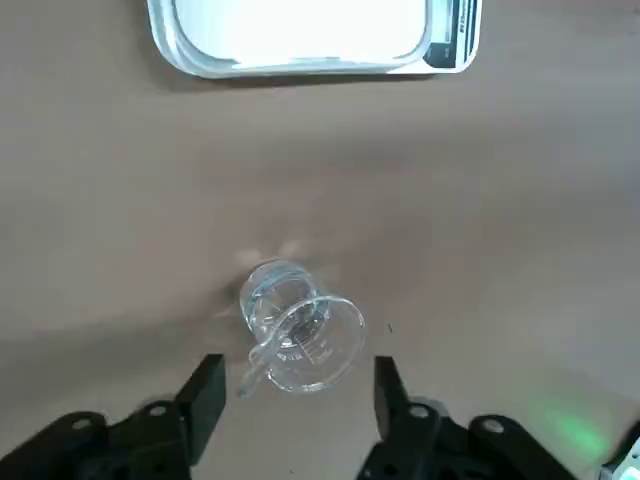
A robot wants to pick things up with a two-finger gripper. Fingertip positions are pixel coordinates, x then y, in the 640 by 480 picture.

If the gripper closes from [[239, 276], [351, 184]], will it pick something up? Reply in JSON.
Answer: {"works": false, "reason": "misses"}

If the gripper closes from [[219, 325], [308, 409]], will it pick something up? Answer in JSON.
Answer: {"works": false, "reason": "slips"}

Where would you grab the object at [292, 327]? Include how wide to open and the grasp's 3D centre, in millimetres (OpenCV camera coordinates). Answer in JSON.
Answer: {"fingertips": [[270, 384], [358, 292]], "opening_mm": 79, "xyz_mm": [-4, 58, 244]}

